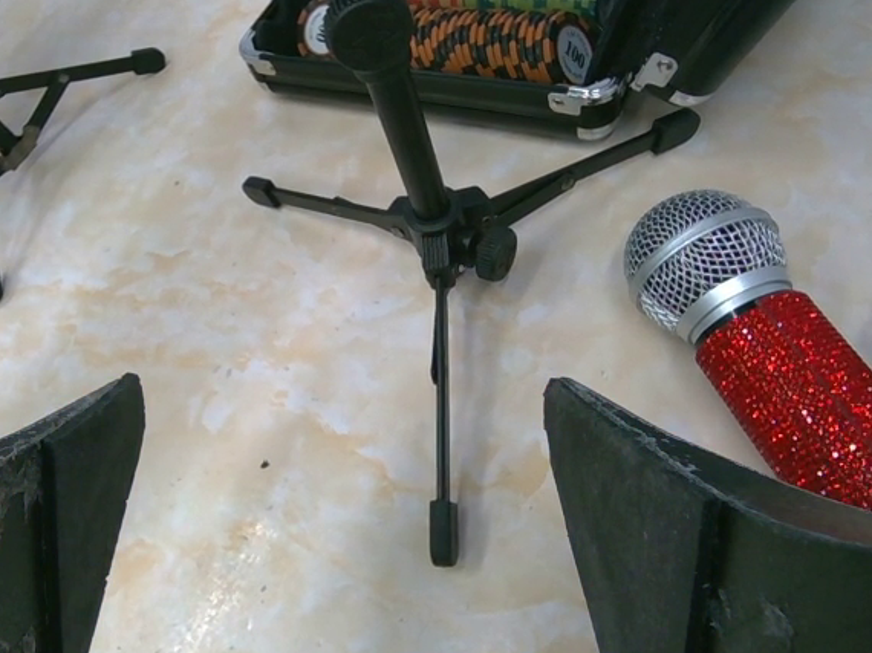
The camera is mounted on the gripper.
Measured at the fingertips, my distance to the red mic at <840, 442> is 140 mm.
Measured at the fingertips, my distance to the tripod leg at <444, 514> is 99 mm.
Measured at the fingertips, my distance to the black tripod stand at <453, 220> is 122 mm.
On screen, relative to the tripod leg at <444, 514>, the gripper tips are higher.
